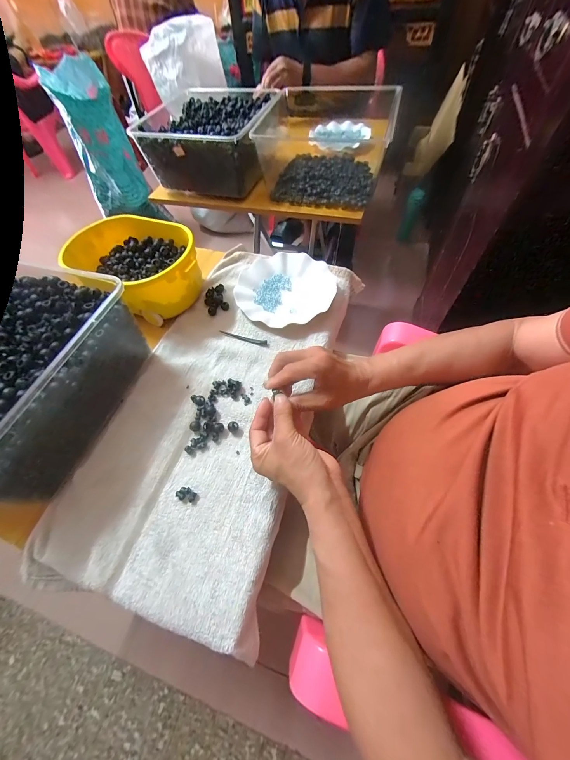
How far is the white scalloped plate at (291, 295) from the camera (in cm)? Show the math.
Edges: (233, 290), (336, 290)
Physical size across the view ≈ 19.7 cm
Apparent size = 336 - 233 = 103 px
Focal length ≈ 270 px
Depth = focal length · physical size / apparent size = 270 · 19.7 / 103 = 51.6 cm
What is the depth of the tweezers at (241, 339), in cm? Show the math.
Edges: (221, 334), (268, 344)
Physical size across the view ≈ 8.5 cm
Apparent size = √((268 - 221)² + (344 - 334)²) = 48 px
Depth = focal length · physical size / apparent size = 270 · 8.5 / 48 = 47.8 cm
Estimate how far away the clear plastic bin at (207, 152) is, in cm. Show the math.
Edges: (128, 134), (278, 95)
Physical size across the view ≈ 41.7 cm
Apparent size = √((278 - 128)² + (134 - 95)²) = 155 px
Depth = focal length · physical size / apparent size = 270 · 41.7 / 155 = 72.6 cm
